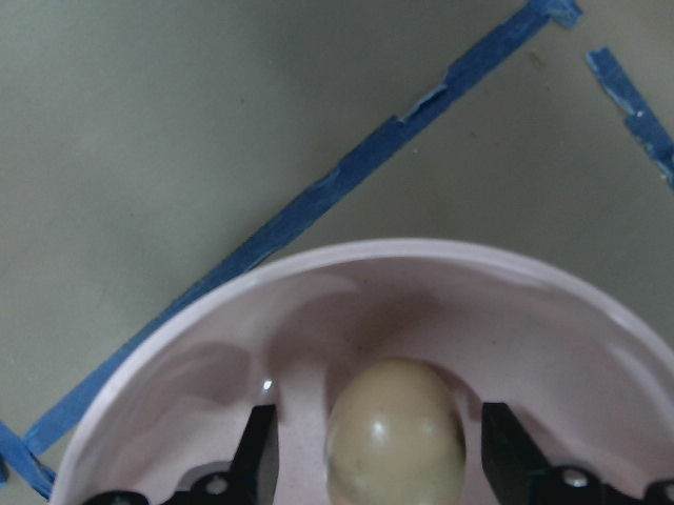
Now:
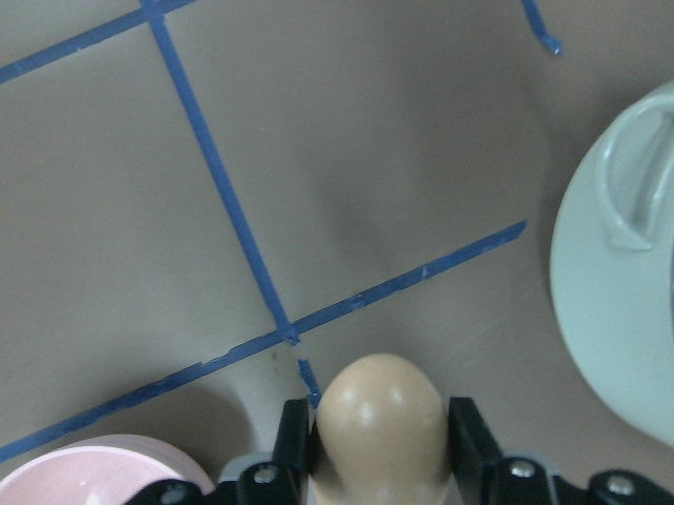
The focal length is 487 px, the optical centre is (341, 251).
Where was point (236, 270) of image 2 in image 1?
out of view
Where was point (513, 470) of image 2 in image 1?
on the gripper
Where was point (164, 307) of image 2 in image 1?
out of view
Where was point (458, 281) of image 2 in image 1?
out of view
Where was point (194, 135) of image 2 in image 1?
out of view
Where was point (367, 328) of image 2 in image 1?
out of view
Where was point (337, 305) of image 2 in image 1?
out of view
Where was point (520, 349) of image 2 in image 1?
out of view
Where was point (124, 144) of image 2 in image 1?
out of view
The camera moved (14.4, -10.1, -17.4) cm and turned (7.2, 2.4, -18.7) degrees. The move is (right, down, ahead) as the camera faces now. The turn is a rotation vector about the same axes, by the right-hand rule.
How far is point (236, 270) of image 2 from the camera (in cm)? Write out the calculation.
In image 1: out of view, so can't triangulate
Estimated depth ≈ 33.9 cm
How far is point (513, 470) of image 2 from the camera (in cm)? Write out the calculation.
In image 1: it moves with the camera, so can't triangulate
Estimated depth ≈ 11.2 cm
